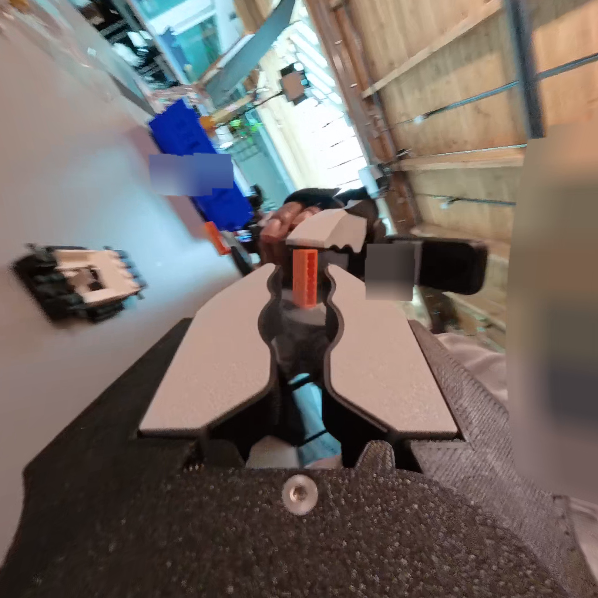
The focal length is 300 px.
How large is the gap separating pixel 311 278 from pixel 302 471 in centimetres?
11.6

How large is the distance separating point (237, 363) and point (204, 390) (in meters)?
0.011

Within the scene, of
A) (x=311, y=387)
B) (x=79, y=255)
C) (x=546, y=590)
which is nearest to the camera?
(x=546, y=590)

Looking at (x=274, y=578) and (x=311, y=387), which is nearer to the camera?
(x=274, y=578)

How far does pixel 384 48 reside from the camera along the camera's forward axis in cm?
401.1

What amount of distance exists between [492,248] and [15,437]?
4.678 m

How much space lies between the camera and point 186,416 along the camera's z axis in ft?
0.216

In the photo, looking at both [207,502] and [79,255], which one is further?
[79,255]

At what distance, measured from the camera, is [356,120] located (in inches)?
190.12

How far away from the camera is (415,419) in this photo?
0.066 metres

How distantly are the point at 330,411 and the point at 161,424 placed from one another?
0.123 ft

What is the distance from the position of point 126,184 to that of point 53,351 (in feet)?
0.855

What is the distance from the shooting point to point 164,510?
0.159 feet

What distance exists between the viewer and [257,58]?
1.051m

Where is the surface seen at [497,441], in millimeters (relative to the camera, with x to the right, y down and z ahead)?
(41, 29, 62)

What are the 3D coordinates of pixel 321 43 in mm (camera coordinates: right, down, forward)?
(351, -3917, 4428)

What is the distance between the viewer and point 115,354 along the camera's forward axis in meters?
0.182

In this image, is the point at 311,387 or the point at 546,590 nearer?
the point at 546,590

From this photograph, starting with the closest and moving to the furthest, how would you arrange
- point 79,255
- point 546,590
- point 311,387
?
point 546,590, point 79,255, point 311,387

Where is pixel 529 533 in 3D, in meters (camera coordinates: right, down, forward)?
(0.038, 0.038, 0.049)

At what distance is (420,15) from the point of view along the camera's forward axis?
10.485 feet

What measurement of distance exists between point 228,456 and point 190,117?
747 mm

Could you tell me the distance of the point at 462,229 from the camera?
178.91 inches
